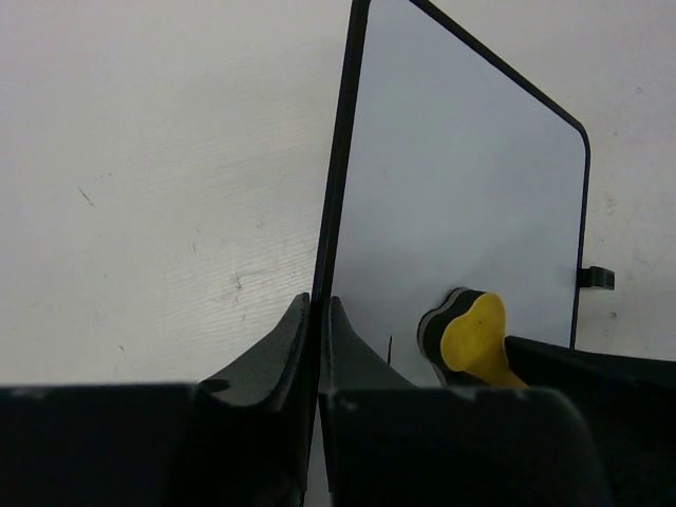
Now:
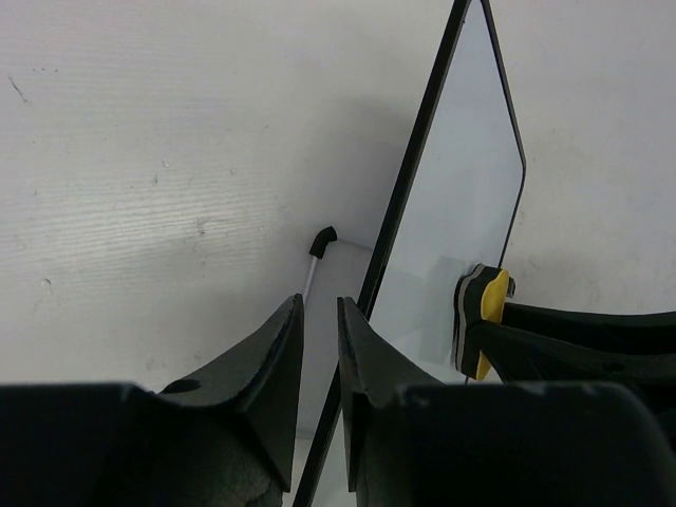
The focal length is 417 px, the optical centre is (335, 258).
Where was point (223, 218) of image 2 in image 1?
[256, 270]
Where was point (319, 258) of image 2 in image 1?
hidden
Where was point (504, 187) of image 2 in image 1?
[553, 179]
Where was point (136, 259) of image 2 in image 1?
[186, 320]
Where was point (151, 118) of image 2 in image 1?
[183, 194]
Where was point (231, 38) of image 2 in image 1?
[241, 104]
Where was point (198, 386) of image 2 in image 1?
on the gripper
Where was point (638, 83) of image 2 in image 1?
out of view
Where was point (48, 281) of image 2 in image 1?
[121, 348]
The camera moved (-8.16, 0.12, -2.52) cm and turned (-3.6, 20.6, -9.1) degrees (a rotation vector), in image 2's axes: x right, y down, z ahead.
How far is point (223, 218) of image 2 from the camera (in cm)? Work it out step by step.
Match in image 1: (256, 270)
Lens distortion: small
Corrected for the turn = (256, 270) rotated by (3.6, -20.6, 9.1) degrees = (83, 216)
Disparity in x = 83 - 223 = -140 px
Pixels from centre = 83 - 335 = -252 px
Depth = (focal length * move right - pixels from centre * move ahead) / disparity = (417 * (-8.16) - (-252) * (-2.52)) / (-140) = (-3402.72 - 635.04) / (-140) = -4037.76 / (-140) = 28.8 cm
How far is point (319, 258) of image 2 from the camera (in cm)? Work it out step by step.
Match in image 1: hidden, so can't triangulate
Depth ~ 31.1 cm
